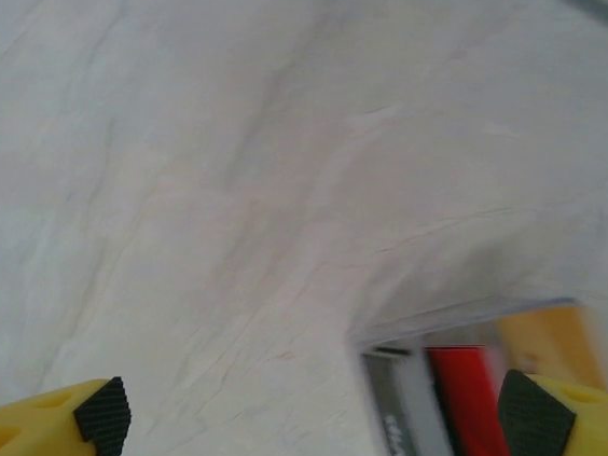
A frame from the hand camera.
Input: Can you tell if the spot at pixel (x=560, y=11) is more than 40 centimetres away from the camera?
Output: no
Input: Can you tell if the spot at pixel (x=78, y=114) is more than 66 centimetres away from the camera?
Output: no
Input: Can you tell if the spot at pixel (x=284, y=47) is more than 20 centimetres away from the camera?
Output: yes
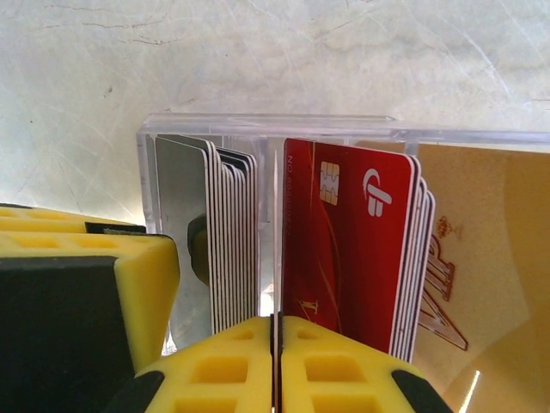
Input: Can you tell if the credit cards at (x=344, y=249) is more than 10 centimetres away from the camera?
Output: no
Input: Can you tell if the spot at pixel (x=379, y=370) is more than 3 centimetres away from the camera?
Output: yes
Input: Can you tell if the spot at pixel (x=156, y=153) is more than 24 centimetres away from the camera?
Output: no
